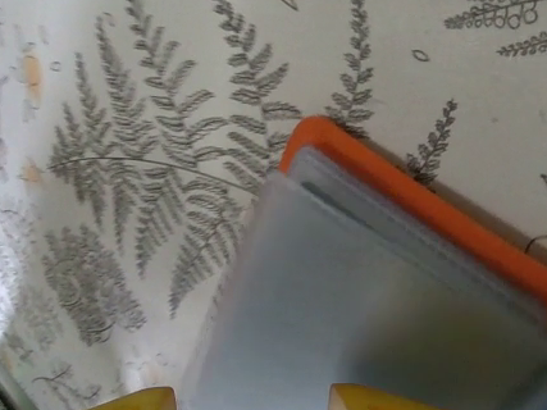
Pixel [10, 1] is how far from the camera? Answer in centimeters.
18.3 cm
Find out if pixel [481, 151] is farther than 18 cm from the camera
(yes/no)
no
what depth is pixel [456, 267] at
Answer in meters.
0.087 m
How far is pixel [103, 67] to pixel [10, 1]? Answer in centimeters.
6.4 cm
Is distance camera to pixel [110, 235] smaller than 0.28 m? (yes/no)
yes
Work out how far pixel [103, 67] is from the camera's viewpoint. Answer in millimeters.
154 mm
